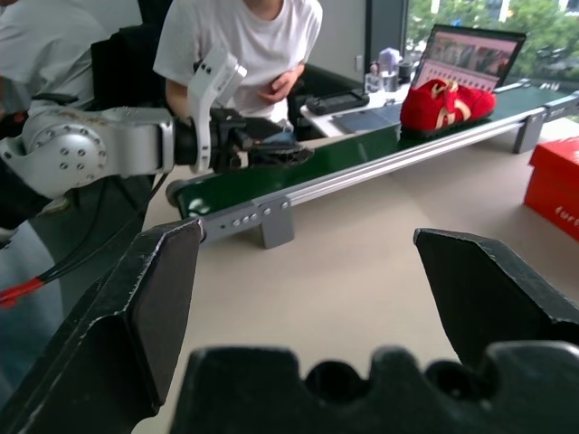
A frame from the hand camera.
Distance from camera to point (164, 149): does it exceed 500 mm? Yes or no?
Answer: No.
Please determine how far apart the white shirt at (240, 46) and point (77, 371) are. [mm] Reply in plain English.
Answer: Between the white shirt at (240, 46) and point (77, 371), the distance is 935 mm.
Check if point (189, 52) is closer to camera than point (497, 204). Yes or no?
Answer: No.
